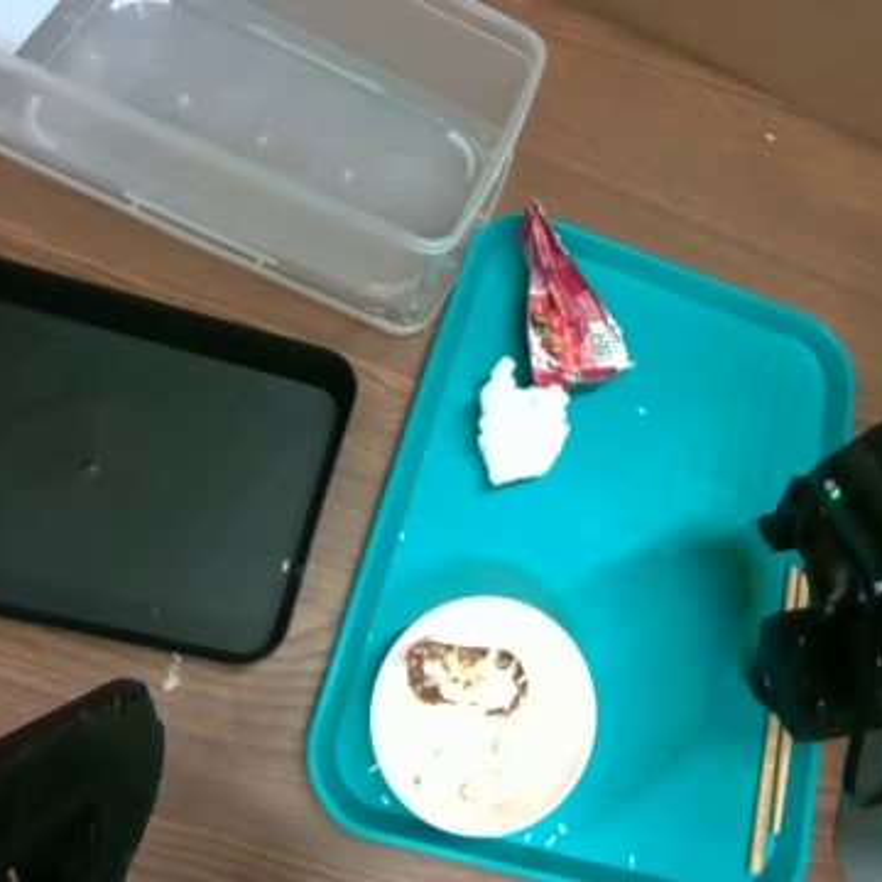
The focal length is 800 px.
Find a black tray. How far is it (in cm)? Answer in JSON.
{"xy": [47, 444], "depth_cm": 44.7}
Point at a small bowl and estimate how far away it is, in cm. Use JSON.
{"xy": [496, 623], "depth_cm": 46.6}
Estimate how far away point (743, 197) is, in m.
0.65
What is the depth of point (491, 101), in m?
0.56
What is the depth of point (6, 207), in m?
0.48
